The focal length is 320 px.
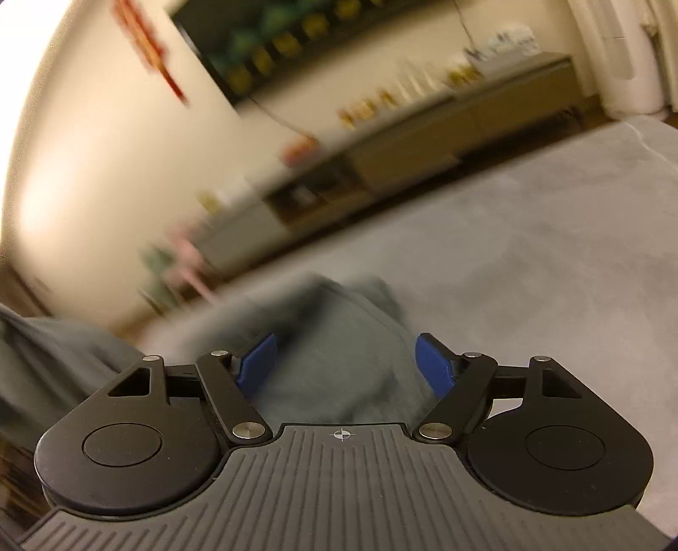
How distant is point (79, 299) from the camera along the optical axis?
3.128 meters

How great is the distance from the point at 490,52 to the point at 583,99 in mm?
503

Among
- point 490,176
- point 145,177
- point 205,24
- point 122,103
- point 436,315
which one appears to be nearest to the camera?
point 436,315

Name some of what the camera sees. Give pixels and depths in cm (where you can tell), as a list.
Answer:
- low sideboard (423,143): 125.9 cm
- grey sweatpants (343,339)
- dark wall hanging (296,38): 123.2 cm

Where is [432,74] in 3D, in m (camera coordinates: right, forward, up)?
(0.410, 1.274, 0.946)

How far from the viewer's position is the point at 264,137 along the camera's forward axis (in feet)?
5.581

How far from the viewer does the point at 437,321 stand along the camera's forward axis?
1.044ft

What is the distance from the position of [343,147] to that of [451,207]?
1.009 metres

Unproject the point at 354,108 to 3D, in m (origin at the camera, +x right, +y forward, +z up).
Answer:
(0.043, 1.531, 0.869)

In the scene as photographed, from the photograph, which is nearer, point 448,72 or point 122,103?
point 448,72

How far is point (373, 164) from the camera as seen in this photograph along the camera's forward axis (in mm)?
1351

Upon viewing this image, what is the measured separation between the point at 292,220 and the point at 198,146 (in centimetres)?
85.9

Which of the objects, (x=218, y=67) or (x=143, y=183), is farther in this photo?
(x=143, y=183)

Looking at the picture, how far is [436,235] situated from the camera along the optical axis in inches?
16.88

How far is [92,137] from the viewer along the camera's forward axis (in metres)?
1.721

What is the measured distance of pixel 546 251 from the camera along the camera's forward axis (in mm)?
294

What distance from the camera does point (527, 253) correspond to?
309mm

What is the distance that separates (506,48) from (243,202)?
158.5cm
